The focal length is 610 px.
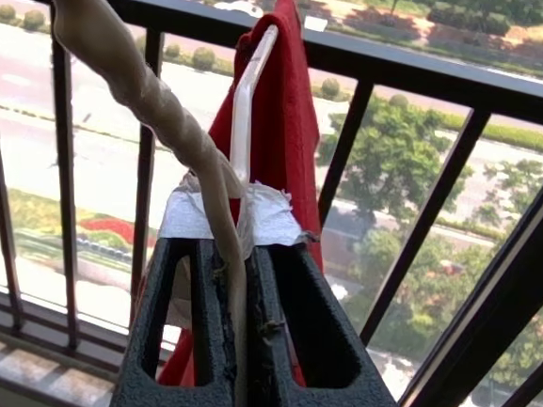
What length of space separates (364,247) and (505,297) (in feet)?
0.637

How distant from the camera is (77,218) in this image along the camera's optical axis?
1.009 m

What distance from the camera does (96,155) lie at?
0.912m

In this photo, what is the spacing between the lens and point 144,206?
0.925 meters

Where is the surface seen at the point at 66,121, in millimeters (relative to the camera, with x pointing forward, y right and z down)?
(871, -306, -123)

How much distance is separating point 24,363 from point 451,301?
84.9cm

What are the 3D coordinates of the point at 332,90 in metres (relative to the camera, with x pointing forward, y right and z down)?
(0.771, 0.071, -0.139)

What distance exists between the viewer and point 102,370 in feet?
3.858

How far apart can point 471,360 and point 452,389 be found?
3.08 inches

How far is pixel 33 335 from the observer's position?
120.5 cm

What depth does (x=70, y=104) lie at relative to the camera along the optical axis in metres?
0.859

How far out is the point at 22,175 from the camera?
0.982m

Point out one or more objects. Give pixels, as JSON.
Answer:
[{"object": "thin cream hanger", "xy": [123, 70]}]

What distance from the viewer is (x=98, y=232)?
1019 millimetres
